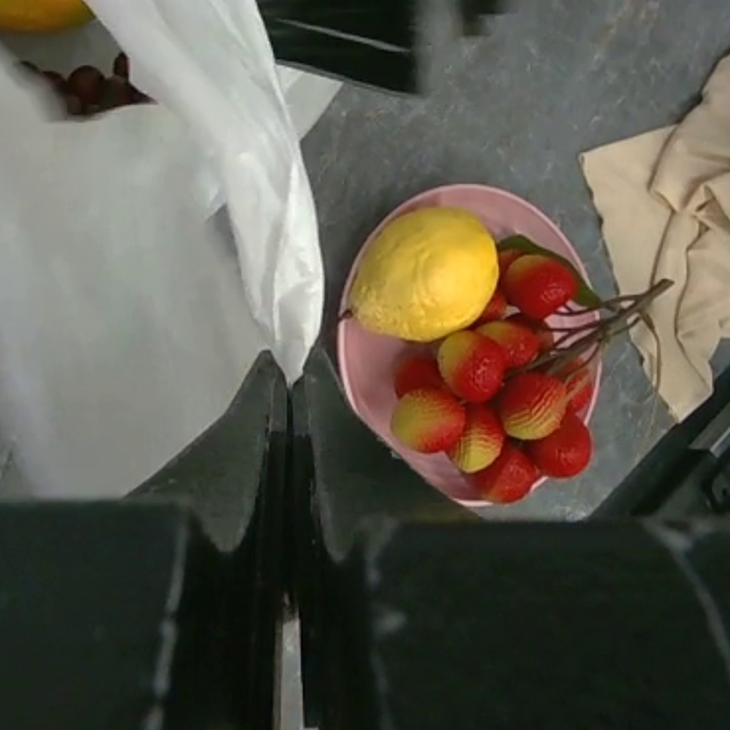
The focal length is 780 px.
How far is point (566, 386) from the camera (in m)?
0.438
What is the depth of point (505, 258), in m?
0.480
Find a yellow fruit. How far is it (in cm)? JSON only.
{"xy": [428, 273], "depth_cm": 41.5}
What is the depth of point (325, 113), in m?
0.486
